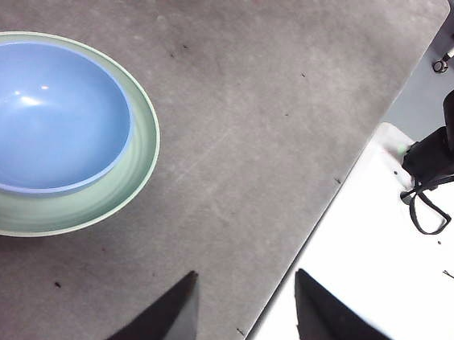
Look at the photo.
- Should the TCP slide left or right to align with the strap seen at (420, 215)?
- Right.
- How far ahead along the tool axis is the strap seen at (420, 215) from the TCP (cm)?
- 33.6 centimeters.
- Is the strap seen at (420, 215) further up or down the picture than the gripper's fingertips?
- Up.
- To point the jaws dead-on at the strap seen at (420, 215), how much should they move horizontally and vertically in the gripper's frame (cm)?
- 22.5 centimeters right and 12.5 centimeters down.
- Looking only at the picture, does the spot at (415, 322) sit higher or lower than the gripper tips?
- Lower.
